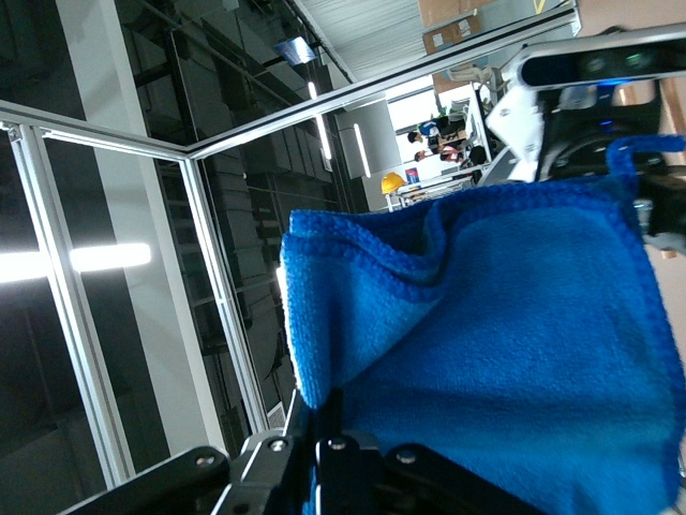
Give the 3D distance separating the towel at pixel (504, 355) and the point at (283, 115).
About 1.150 m.

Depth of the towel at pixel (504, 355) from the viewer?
About 0.168 m.

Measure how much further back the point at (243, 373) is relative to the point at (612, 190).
About 1.092 m.

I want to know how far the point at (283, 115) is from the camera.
About 1.196 m.

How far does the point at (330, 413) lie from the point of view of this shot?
About 0.138 m.

